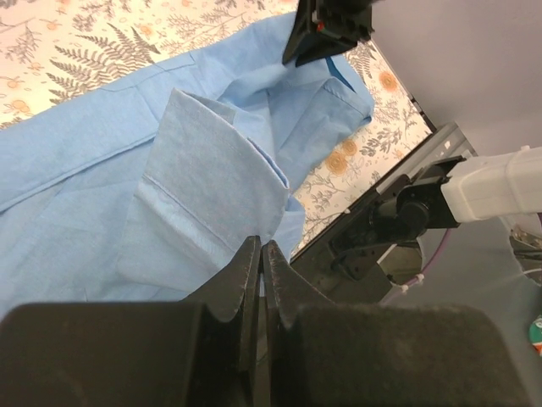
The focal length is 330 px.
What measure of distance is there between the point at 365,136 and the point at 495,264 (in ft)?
1.117

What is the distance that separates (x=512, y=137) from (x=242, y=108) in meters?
0.493

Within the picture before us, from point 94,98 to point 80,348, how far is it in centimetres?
40.7

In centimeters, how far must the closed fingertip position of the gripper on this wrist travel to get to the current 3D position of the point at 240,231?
1.8

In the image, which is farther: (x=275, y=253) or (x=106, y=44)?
(x=106, y=44)

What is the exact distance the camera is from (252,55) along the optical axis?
46.0cm

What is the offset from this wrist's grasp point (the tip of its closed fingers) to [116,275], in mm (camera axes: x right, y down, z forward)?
(-151, 53, 191)

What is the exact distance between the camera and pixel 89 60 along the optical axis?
0.396 m

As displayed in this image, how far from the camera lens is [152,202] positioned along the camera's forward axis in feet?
0.624

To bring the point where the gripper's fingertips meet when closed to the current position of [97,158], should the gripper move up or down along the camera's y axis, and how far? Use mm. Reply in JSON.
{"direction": "up", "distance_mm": 70}

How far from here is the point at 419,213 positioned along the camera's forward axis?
38.6 centimetres

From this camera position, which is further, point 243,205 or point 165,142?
point 165,142

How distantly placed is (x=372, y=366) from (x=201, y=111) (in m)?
0.152

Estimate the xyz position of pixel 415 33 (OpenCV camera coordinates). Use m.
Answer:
(0.274, -0.313, 0.596)

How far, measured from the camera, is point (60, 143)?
1.125 feet

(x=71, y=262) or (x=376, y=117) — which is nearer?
(x=71, y=262)

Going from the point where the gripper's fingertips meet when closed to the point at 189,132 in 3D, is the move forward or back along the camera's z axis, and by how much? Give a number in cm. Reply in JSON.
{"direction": "forward", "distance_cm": 2.0}

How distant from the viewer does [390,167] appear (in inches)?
21.68

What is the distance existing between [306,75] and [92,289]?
379 mm

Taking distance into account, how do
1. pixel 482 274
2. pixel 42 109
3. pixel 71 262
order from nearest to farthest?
pixel 71 262, pixel 42 109, pixel 482 274

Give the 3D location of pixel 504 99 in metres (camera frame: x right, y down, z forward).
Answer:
(0.408, -0.182, 0.558)

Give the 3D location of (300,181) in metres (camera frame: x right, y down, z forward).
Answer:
(0.049, -0.034, 0.453)

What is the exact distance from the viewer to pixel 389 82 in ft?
1.966

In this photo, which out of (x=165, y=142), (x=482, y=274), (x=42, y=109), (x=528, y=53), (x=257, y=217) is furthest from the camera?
(x=482, y=274)

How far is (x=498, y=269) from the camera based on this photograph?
1.954 ft

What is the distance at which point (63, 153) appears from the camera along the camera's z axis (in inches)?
13.51

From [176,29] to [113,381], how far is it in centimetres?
50.8
